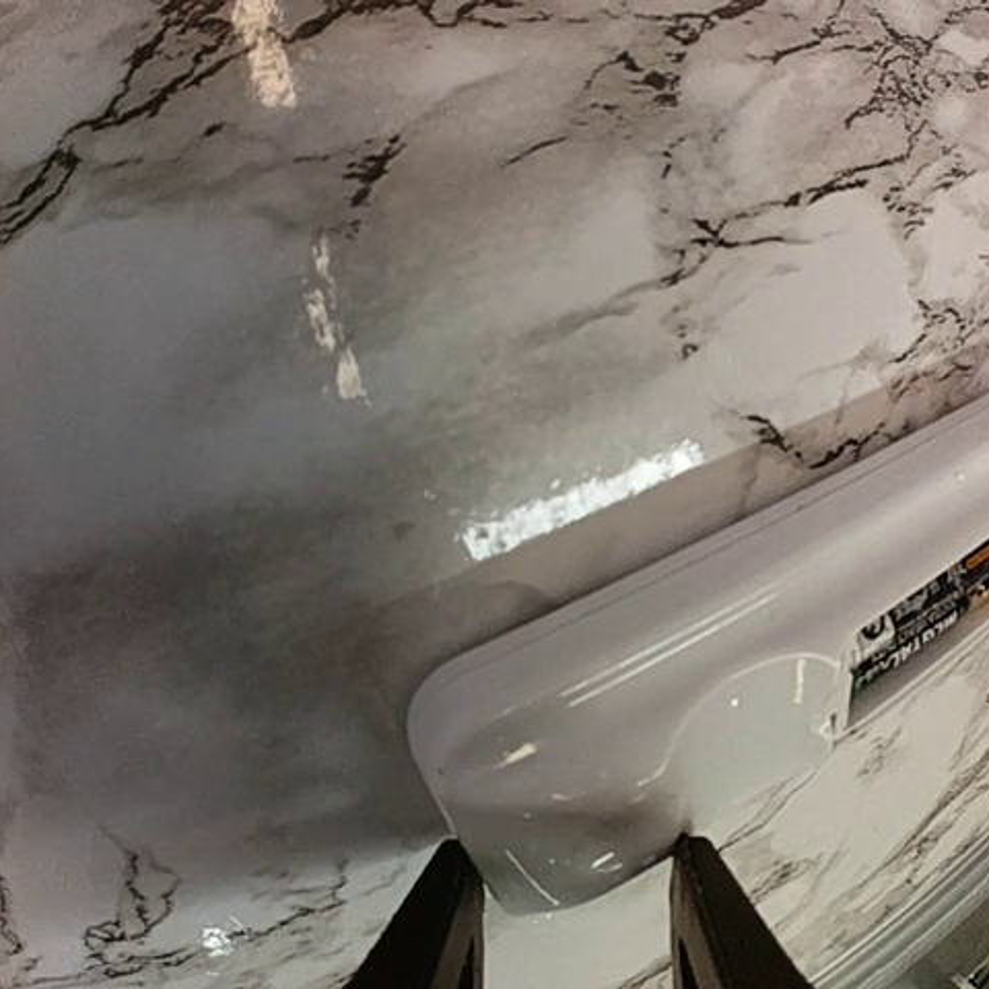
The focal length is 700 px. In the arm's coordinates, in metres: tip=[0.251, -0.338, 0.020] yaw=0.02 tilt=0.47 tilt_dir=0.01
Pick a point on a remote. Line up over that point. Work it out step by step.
Remote: pixel (722, 660)
Going straight down, the gripper lands at: (576, 870)
Offset right in the image ~ 0.018 m
Offset up in the image ~ 0.036 m
Image right, in the arm's axes = (cos(yaw), sin(yaw)) = (cos(0.02), sin(0.02)) = (1.000, 0.020)
Image up, in the arm's axes = (-sin(yaw), cos(yaw)) = (-0.020, 1.000)
Move = offset right * image right + offset up * image up = 0.018 * (1.000, 0.020) + 0.036 * (-0.020, 1.000) = (0.017, 0.036) m
Target = tip + move = (0.251, -0.338) + (0.017, 0.036) = (0.268, -0.302) m
Length of the move = sqrt(0.017**2 + 0.036**2) = 0.040 m
Lined up before moving (within 0.02 m)? 0.040 >= 0.02, so no
